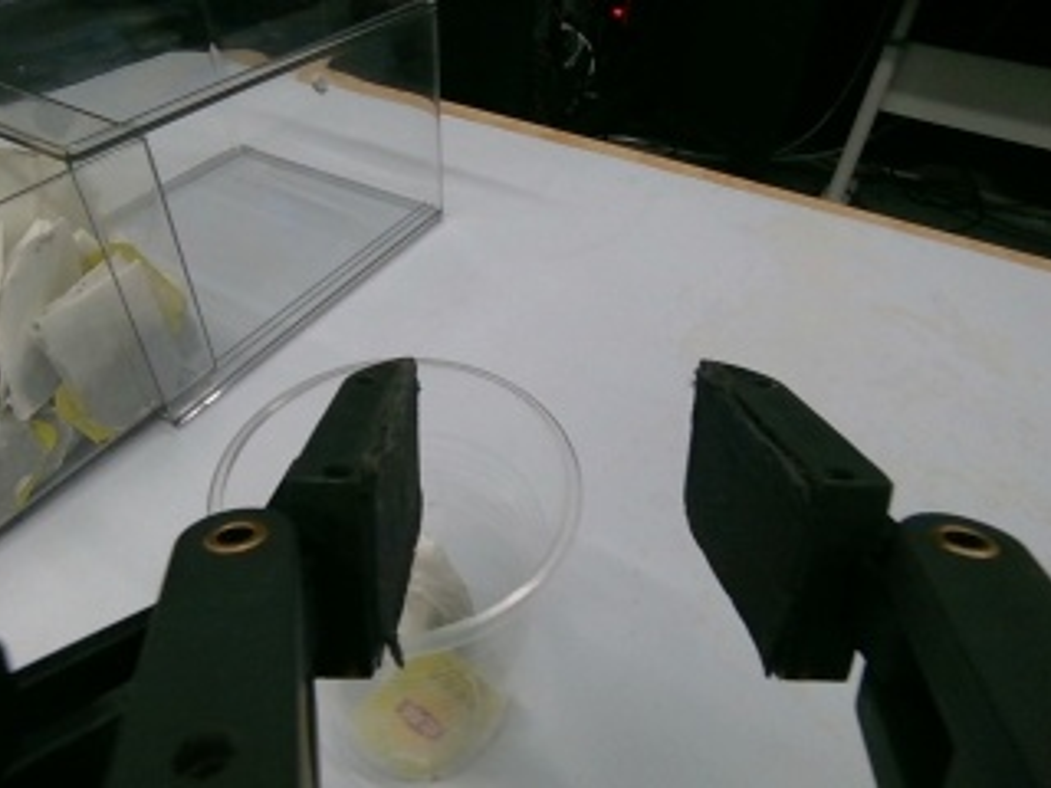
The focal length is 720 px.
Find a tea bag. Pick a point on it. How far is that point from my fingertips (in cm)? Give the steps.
Where the fingertips would meet: at (553, 448), depth ≈ 11.2 cm
Tea bag: at (47, 270), depth ≈ 21.0 cm
Ahead = object depth - fingertip depth = 21.0 - 11.2 = 9.8 cm
Right of the fingertips ≈ -14.2 cm
Down from the fingertips ≈ -4.5 cm
Straight-line distance = √(ahead² + right² + down²) = √(9.8² + (-14.2)² + (-4.5)²) = 17.8 cm
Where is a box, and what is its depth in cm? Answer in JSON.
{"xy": [123, 175], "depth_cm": 21.0}
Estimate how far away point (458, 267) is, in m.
0.349
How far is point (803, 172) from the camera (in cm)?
173.3
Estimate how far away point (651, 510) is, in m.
0.247
